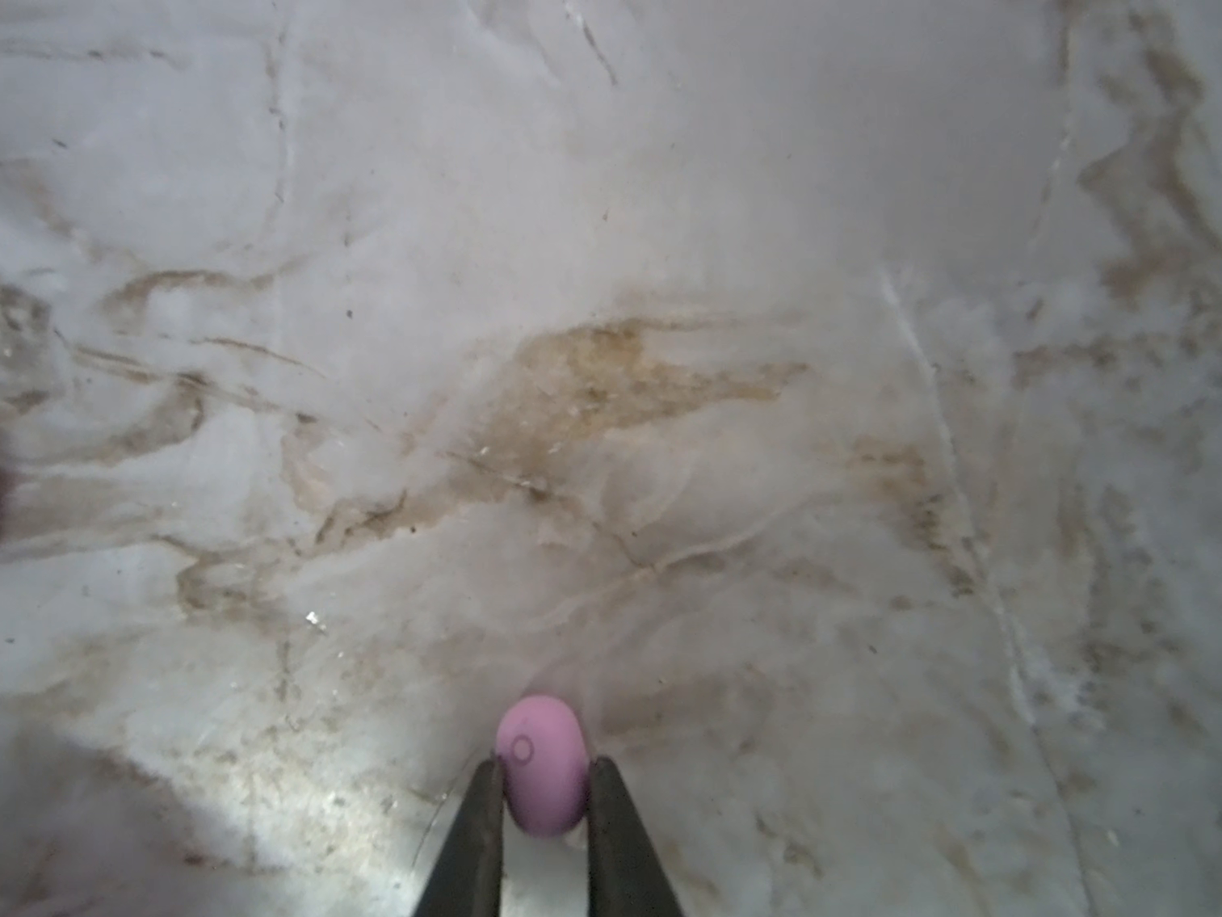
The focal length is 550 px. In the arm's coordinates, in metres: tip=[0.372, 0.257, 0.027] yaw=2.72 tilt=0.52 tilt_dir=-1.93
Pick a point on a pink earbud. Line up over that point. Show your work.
Pink earbud: pixel (539, 745)
Going straight down, the gripper lands at: (540, 790)
Error right in the image: about -0.001 m
Error up in the image: about 0.006 m
Image right, in the arm's axes = (cos(yaw), sin(yaw)) = (cos(2.72), sin(2.72)) = (-0.912, 0.409)
Image up, in the arm's axes = (-sin(yaw), cos(yaw)) = (-0.409, -0.912)
Move = error right * image right + error up * image up = -0.001 * (-0.912, 0.409) + 0.006 * (-0.409, -0.912) = (-0.002, -0.006) m
Goal = tip + move = (0.372, 0.257) + (-0.002, -0.006) = (0.370, 0.251) m
Distance to move = sqrt((-0.002)^2 + (-0.006)^2) = 0.006 m
Lined up to begin with (within 0.02 m)? 0.006 < 0.02, so yes
